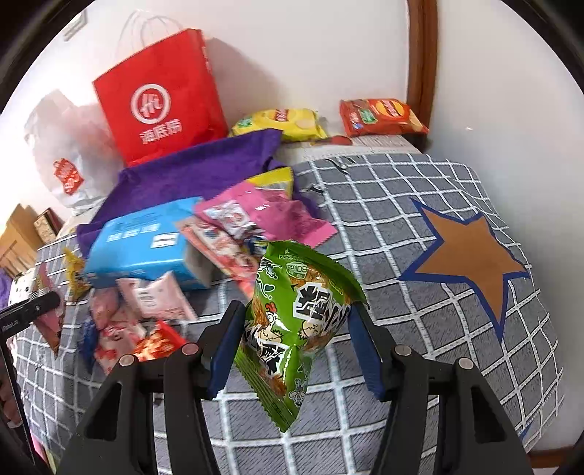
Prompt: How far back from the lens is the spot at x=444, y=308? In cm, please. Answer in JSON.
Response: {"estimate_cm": 16.2}

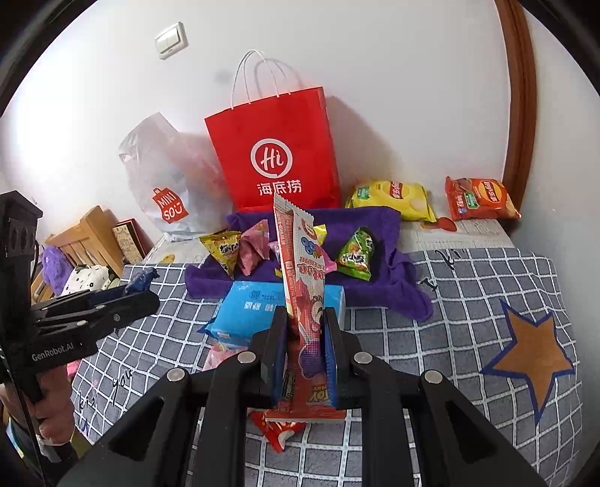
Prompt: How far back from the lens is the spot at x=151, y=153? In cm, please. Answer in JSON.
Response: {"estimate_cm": 36.5}

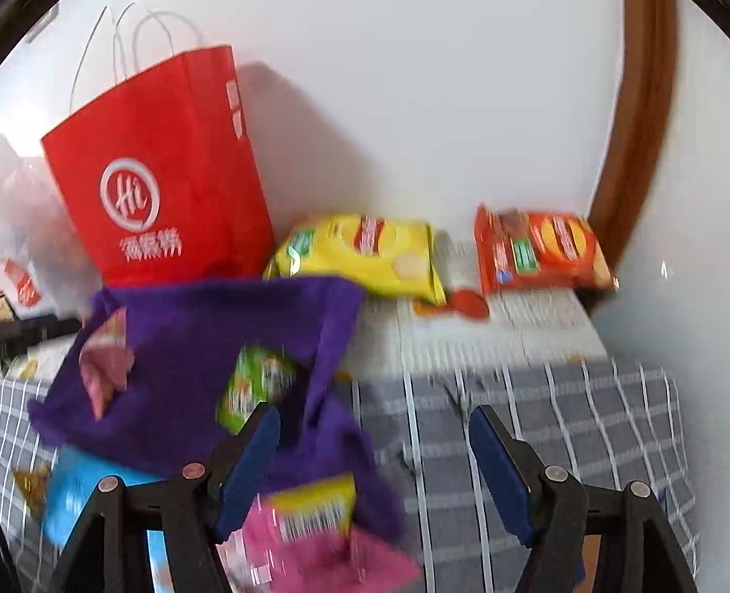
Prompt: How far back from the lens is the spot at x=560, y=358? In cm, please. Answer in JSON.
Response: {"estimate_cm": 26.0}

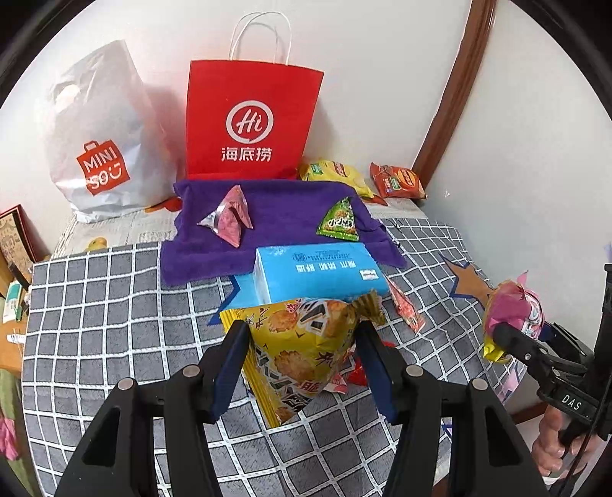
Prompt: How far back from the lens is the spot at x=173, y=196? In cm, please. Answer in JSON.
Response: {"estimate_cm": 40.5}

